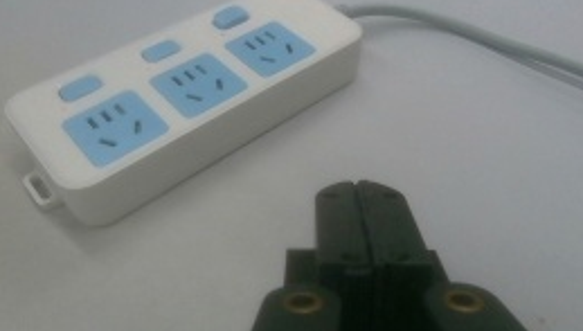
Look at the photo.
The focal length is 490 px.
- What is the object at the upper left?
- It is a white power strip with blue sockets and switches.
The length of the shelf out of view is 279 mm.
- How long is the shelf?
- The shelf is 279 mm long.
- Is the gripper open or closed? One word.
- Closed
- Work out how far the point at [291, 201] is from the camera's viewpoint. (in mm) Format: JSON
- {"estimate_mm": 224}
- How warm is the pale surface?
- I can't tell its temperature from a photo.
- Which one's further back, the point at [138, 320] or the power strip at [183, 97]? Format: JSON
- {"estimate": "power strip at [183, 97]"}
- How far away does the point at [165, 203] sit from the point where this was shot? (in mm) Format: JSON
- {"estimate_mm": 223}
